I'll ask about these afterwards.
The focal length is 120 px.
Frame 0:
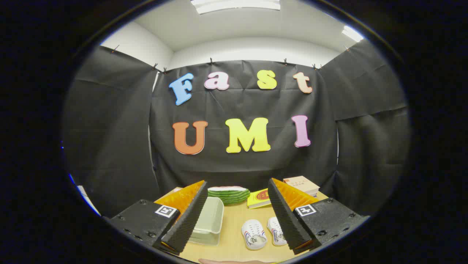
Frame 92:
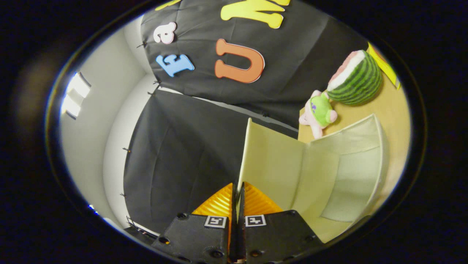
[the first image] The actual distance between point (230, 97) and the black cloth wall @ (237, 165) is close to 663 mm.
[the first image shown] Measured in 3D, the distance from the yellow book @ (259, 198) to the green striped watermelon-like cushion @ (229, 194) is 204 mm.
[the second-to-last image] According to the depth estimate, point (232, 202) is 606 mm from the camera.
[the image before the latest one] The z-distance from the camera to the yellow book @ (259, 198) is 642 mm.
